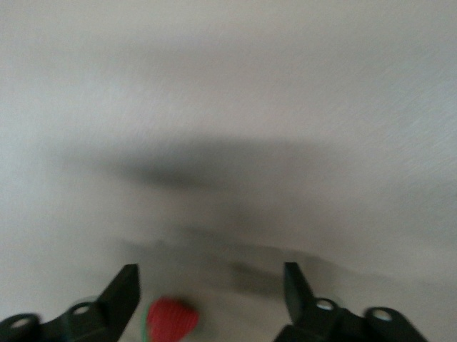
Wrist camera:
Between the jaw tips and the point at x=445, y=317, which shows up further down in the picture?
The point at x=445, y=317
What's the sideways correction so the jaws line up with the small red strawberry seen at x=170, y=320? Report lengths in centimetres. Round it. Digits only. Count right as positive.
-3
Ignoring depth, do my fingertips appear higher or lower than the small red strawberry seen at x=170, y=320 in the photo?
Higher
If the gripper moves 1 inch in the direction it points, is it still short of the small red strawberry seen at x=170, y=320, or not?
No
